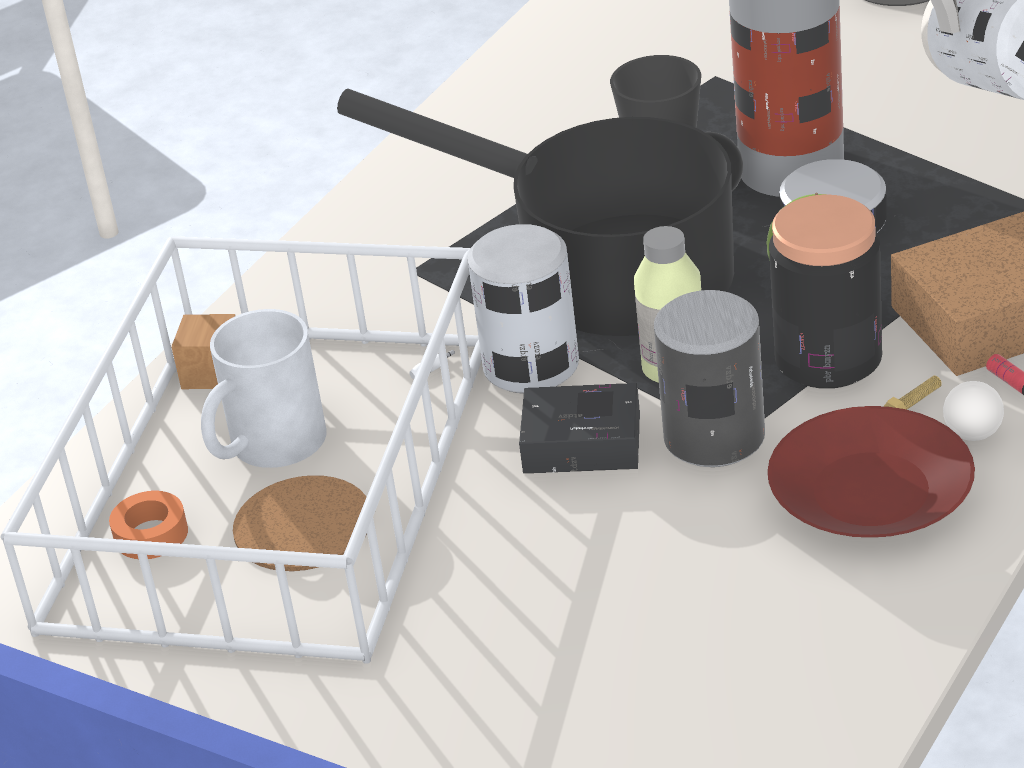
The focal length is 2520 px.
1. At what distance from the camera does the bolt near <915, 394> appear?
1.84m
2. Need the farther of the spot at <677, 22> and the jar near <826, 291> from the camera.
the spot at <677, 22>
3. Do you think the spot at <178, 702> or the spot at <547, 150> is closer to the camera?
the spot at <178, 702>
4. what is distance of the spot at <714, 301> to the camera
1.79m
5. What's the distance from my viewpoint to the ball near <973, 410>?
1.79m
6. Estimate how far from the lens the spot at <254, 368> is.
1.82m
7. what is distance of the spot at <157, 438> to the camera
1.92m
